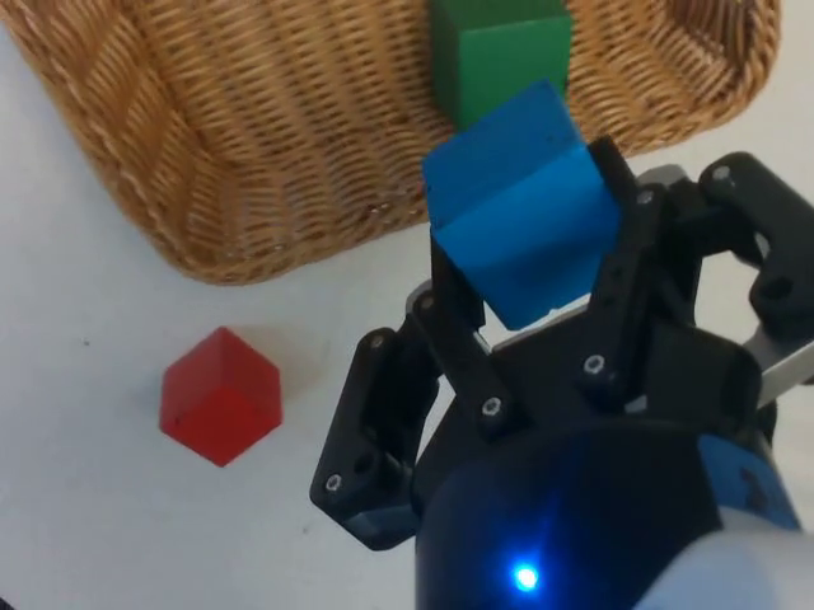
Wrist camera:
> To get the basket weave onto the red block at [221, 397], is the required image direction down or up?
Down.
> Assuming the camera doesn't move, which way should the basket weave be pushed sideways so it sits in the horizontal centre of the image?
Right.
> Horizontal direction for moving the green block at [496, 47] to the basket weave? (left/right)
Left.
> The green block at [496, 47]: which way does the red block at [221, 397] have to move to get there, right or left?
Right.
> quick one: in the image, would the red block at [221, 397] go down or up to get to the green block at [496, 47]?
Up.
